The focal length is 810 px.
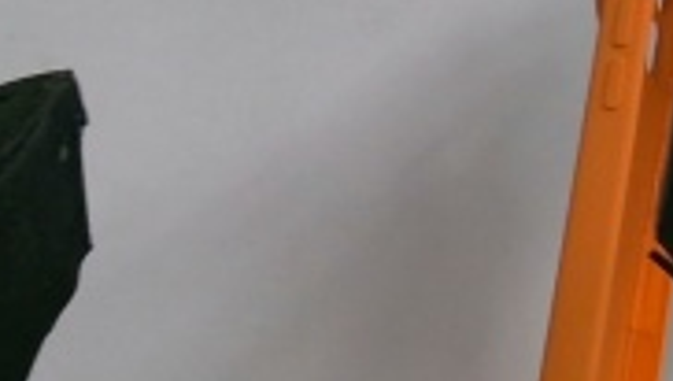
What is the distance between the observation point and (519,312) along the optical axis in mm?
291

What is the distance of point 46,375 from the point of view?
0.242 meters

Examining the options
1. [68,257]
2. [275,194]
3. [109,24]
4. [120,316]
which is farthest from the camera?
[109,24]

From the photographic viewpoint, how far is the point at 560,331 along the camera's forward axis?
16.7 centimetres

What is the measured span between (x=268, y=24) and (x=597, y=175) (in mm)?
212

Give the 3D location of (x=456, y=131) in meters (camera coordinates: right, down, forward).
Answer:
(0.050, -0.025, 0.337)

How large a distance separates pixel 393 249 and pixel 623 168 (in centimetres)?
13.6

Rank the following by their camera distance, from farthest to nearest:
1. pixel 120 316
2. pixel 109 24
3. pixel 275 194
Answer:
pixel 109 24 → pixel 275 194 → pixel 120 316

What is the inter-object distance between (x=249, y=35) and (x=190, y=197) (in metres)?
0.090

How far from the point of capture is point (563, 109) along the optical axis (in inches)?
14.14

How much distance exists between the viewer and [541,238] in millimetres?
314

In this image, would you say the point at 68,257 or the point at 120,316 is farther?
the point at 120,316

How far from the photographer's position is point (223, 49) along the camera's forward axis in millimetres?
335

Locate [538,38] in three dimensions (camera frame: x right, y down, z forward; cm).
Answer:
(9.7, -7.4, 38.5)

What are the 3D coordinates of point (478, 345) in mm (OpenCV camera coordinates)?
(48, 52, 280)

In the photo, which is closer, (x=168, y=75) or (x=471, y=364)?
(x=471, y=364)

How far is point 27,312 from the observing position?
87 mm

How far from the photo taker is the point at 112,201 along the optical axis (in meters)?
0.281

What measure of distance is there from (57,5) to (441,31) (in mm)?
172

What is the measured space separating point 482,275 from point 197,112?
0.124 m

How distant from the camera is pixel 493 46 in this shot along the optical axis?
37.4 centimetres

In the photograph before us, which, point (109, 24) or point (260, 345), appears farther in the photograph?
point (109, 24)

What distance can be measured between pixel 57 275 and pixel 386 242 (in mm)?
209
